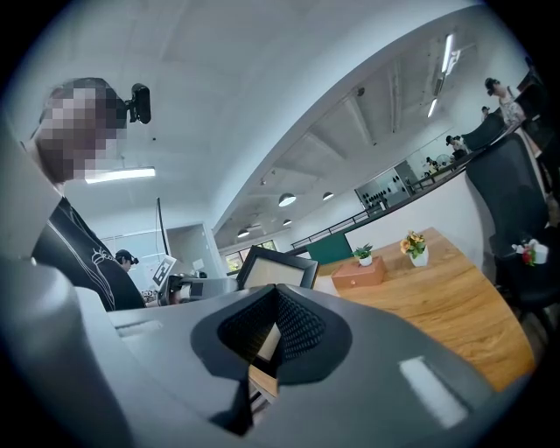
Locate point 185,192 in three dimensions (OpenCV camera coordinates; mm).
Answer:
(-2462, -764, 3053)

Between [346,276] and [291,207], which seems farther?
[291,207]

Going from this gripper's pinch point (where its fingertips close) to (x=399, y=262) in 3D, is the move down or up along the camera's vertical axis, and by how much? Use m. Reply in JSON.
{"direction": "down", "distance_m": 0.144}

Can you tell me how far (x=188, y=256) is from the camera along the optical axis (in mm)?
2997

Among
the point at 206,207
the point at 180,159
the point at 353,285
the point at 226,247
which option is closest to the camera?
the point at 353,285

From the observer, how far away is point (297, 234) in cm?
669.3

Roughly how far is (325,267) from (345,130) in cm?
426.9

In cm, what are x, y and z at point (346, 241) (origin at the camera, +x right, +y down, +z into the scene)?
(53.5, 15.4, 98.3)

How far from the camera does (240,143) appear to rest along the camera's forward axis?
1951mm

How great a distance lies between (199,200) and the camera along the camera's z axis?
3.218m

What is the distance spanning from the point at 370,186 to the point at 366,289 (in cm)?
675.4

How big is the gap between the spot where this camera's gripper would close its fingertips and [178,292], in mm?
186

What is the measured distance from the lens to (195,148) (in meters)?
2.365

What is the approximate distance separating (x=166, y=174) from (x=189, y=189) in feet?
2.378

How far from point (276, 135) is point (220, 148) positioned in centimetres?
177.1

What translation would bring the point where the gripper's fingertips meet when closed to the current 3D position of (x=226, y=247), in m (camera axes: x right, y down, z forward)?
(-2.488, 1.155, 5.866)

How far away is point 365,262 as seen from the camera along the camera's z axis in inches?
21.07

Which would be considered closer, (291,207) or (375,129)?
(375,129)

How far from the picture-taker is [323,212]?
6399 millimetres

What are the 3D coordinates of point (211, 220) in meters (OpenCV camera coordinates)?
(-1.763, -0.020, 3.239)

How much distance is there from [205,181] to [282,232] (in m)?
4.581

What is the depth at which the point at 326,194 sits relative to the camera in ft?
19.336

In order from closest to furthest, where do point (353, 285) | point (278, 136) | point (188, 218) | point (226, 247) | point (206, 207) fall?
point (353, 285)
point (278, 136)
point (188, 218)
point (206, 207)
point (226, 247)

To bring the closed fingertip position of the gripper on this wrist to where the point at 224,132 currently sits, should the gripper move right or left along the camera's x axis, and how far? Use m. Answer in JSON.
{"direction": "left", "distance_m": 1.095}

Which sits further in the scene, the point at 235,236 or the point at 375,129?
the point at 235,236

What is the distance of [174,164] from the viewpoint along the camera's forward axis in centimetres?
244.1

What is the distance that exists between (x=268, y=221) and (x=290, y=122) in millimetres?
5437
